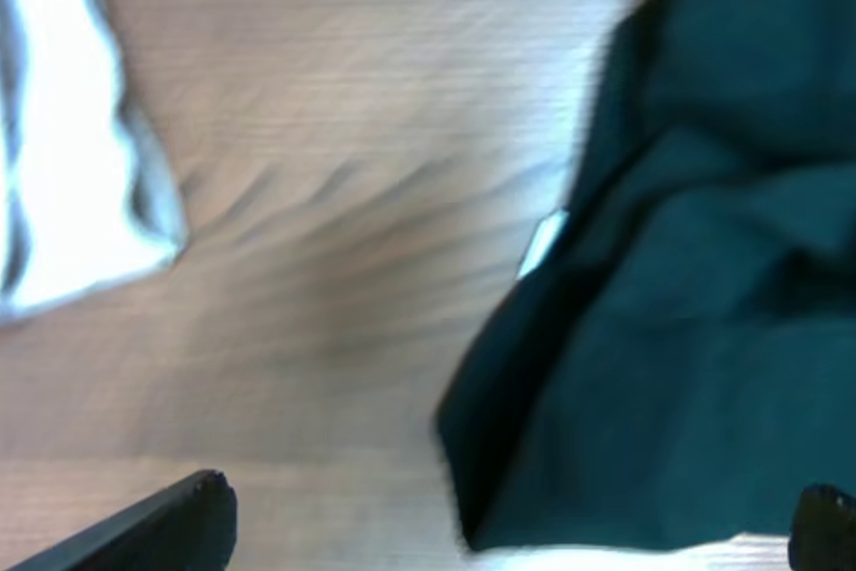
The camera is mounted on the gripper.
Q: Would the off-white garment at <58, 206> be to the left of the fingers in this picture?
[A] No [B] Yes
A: B
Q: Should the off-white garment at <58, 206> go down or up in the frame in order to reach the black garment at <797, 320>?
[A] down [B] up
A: A
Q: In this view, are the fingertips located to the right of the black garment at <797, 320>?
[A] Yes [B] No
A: B
